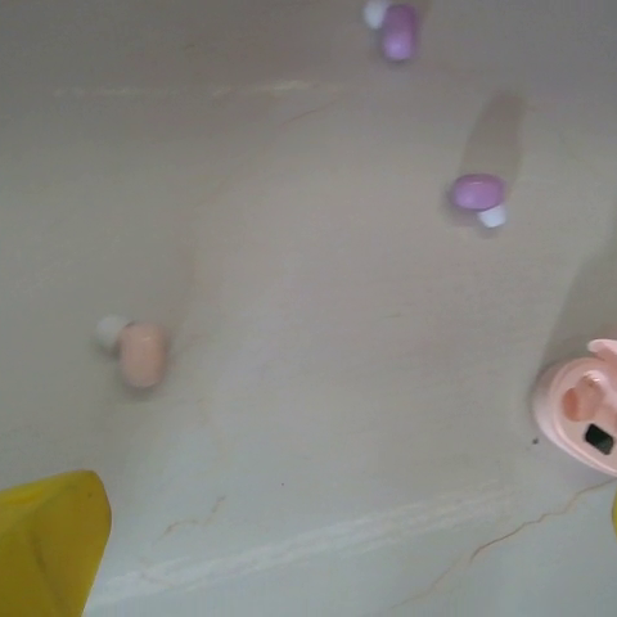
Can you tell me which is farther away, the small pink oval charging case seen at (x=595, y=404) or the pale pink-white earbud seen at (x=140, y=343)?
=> small pink oval charging case
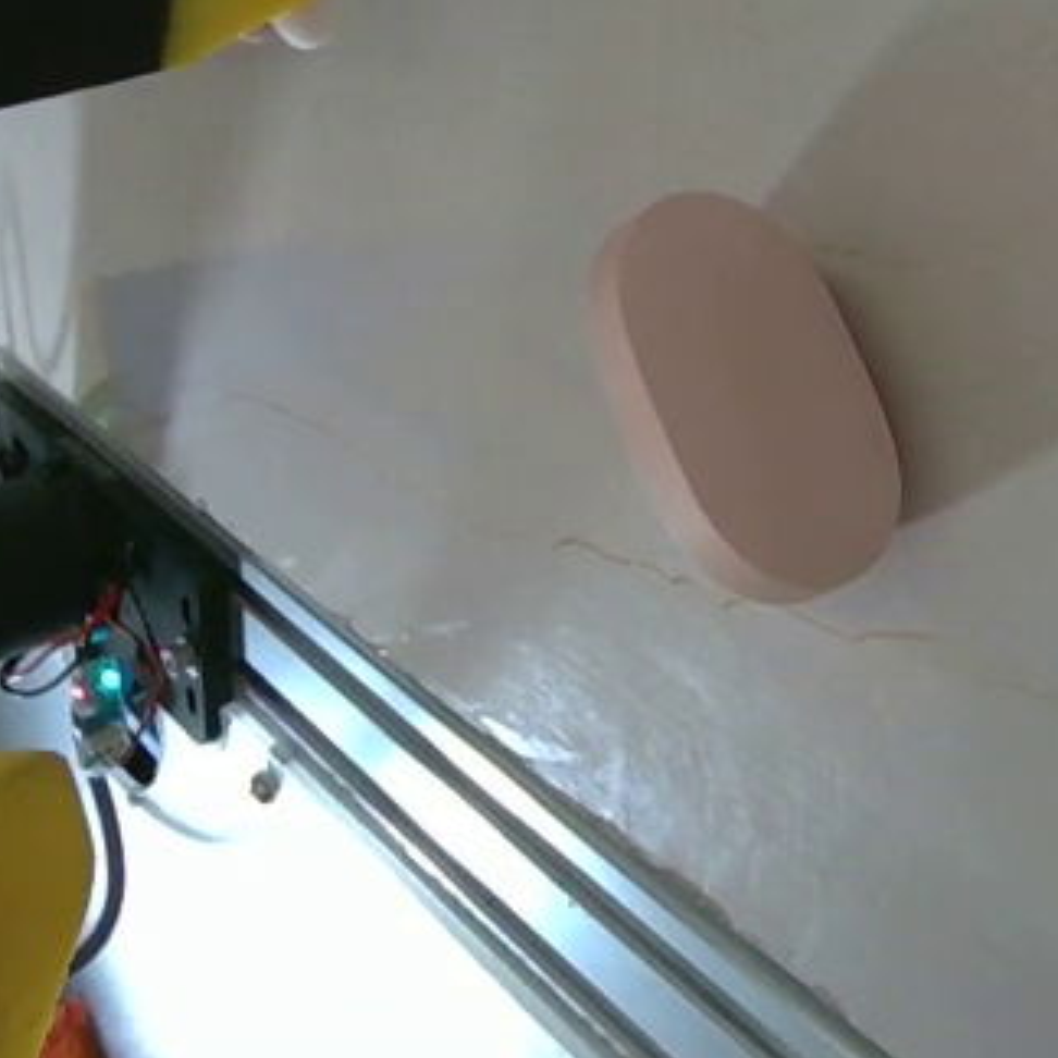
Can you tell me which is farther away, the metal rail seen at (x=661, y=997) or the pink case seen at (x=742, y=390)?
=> metal rail
